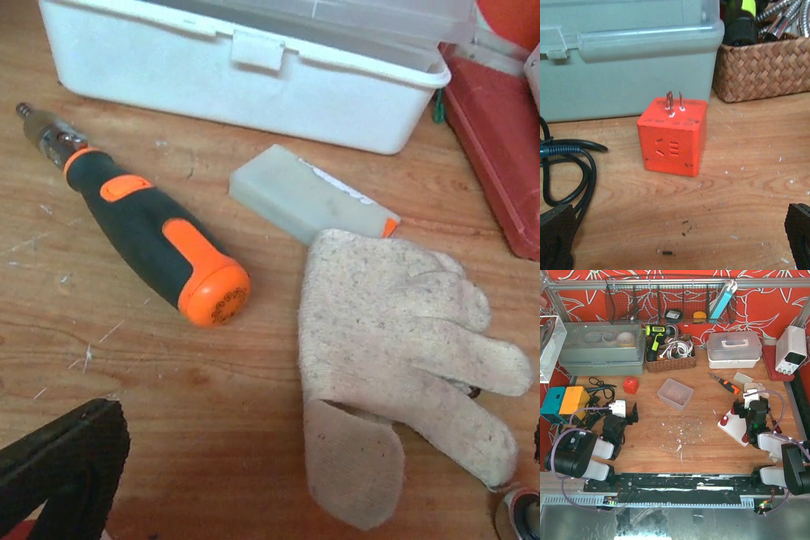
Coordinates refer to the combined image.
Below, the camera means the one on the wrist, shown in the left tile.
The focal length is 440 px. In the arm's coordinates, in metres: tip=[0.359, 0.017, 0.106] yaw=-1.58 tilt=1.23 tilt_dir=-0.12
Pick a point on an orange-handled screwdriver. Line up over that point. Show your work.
Orange-handled screwdriver: pixel (149, 237)
Going straight down, the gripper lands at: (262, 520)
Gap right in the image ≈ -0.067 m
Gap up in the image ≈ 0.097 m
Image right, in the arm's axes = (cos(yaw), sin(yaw)) = (cos(-1.58), sin(-1.58)) = (-0.009, -1.000)
Image up, in the arm's axes = (-sin(yaw), cos(yaw)) = (1.000, -0.009)
Move = gap right · image right + gap up · image up = -0.067 · (-0.009, -1.000) + 0.097 · (1.000, -0.009) = (0.098, 0.066) m
New position = tip + move = (0.359, 0.017) + (0.098, 0.066) = (0.457, 0.083) m
Length of the move = √(0.098² + 0.066²) = 0.118 m
Already lined up (within 0.02 m)? 0.118 ≥ 0.02, so no
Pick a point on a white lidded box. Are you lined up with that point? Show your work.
White lidded box: pixel (241, 56)
Going straight down, the gripper lands at: (262, 520)
Gap right in the image ≈ -0.050 m
Gap up in the image ≈ 0.236 m
Image right, in the arm's axes = (cos(yaw), sin(yaw)) = (cos(-1.58), sin(-1.58)) = (-0.009, -1.000)
Image up, in the arm's axes = (-sin(yaw), cos(yaw)) = (1.000, -0.009)
Move = gap right · image right + gap up · image up = -0.050 · (-0.009, -1.000) + 0.236 · (1.000, -0.009) = (0.236, 0.048) m
New position = tip + move = (0.359, 0.017) + (0.236, 0.048) = (0.595, 0.065) m
Length of the move = √(0.236² + 0.048²) = 0.241 m
Lined up (within 0.02 m)? 0.241 ≥ 0.02, so no
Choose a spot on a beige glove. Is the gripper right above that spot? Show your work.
Beige glove: pixel (405, 339)
Going straight down, the gripper lands at: (262, 520)
Gap right in the image ≈ 0.057 m
Gap up in the image ≈ 0.077 m
Image right, in the arm's axes = (cos(yaw), sin(yaw)) = (cos(-1.58), sin(-1.58)) = (-0.009, -1.000)
Image up, in the arm's axes = (-sin(yaw), cos(yaw)) = (1.000, -0.009)
Move = gap right · image right + gap up · image up = 0.057 · (-0.009, -1.000) + 0.077 · (1.000, -0.009) = (0.076, -0.058) m
New position = tip + move = (0.359, 0.017) + (0.076, -0.058) = (0.435, -0.041) m
Length of the move = √(0.076² + (-0.058)²) = 0.096 m
Lined up (within 0.02 m)? 0.096 ≥ 0.02, so no
